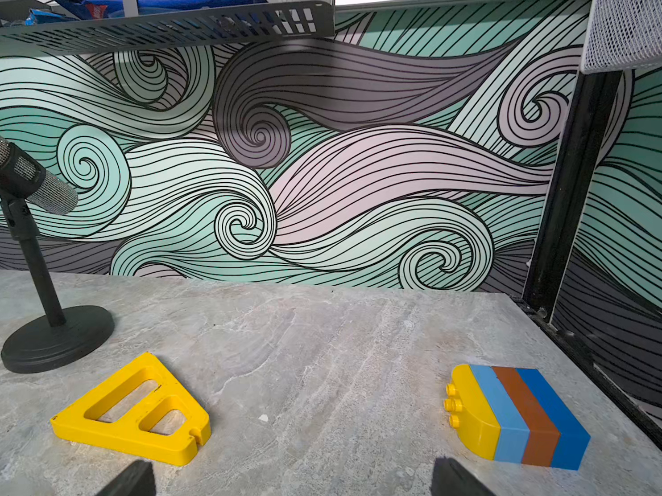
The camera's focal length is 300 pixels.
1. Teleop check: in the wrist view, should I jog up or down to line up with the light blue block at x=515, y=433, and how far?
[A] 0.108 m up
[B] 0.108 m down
B
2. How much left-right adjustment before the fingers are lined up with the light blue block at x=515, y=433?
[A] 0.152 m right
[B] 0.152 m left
A
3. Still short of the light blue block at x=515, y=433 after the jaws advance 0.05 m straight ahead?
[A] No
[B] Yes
B
